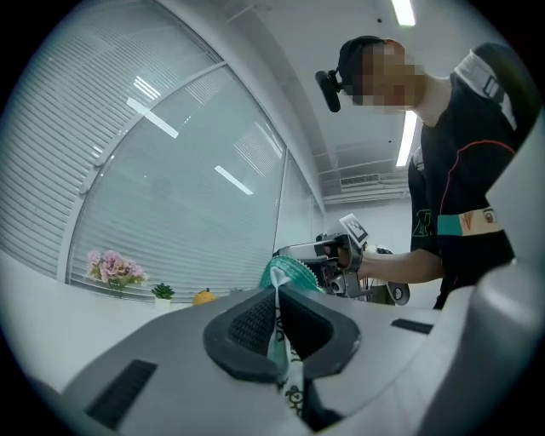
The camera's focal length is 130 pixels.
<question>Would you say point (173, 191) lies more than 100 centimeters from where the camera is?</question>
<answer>no</answer>
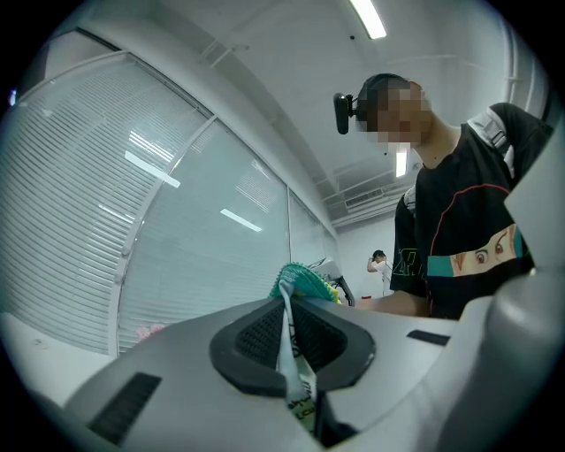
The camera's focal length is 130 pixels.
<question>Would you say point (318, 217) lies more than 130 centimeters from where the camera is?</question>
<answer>yes</answer>
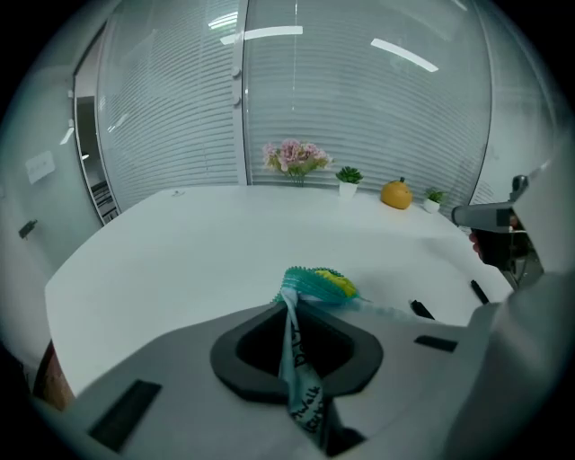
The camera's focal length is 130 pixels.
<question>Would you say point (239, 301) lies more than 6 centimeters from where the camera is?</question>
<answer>yes</answer>
